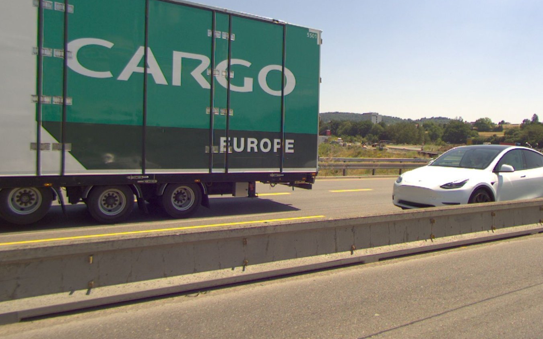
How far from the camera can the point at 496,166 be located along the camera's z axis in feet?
27.0

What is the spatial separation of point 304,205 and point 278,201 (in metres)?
0.64

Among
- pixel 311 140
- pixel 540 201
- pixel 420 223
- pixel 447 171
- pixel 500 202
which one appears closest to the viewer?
pixel 420 223

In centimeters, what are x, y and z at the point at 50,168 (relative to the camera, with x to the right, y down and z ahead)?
(-367, -2, 673)

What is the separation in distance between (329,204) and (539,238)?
174 inches

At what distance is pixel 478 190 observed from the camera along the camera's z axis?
7752 millimetres

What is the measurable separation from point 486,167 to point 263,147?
4.70m

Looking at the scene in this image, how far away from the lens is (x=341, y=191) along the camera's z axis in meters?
12.4

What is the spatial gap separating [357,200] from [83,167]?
21.3 feet

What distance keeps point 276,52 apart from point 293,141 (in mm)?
1924

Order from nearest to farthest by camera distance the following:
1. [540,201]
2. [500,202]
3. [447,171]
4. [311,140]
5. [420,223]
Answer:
[420,223]
[500,202]
[540,201]
[447,171]
[311,140]

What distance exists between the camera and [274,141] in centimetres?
877

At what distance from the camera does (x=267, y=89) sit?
338 inches

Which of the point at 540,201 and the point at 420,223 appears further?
the point at 540,201

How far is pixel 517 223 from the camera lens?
6863mm

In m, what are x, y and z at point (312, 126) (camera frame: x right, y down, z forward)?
(0.97, -0.98, 9.23)

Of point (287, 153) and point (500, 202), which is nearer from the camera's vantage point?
point (500, 202)

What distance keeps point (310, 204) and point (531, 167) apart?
508 centimetres

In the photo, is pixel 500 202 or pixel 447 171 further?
pixel 447 171

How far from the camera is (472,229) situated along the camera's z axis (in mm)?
6268

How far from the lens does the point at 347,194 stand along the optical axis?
11.5 meters

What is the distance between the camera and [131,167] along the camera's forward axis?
7334 mm

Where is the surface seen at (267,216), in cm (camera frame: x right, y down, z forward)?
(-8, 88, 797)
